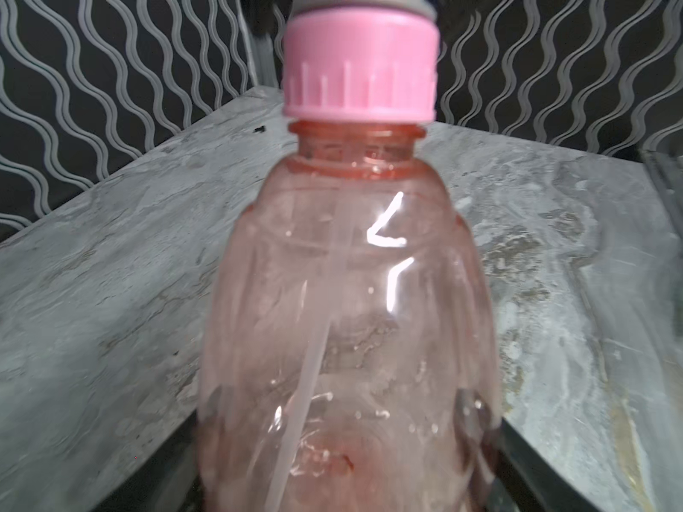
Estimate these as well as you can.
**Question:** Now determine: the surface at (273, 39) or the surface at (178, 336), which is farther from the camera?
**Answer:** the surface at (273, 39)

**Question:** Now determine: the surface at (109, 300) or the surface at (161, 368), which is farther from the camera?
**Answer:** the surface at (109, 300)

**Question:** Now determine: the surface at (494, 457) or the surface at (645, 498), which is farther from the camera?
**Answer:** the surface at (645, 498)

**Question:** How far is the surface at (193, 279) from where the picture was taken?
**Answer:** approx. 28.6 centimeters

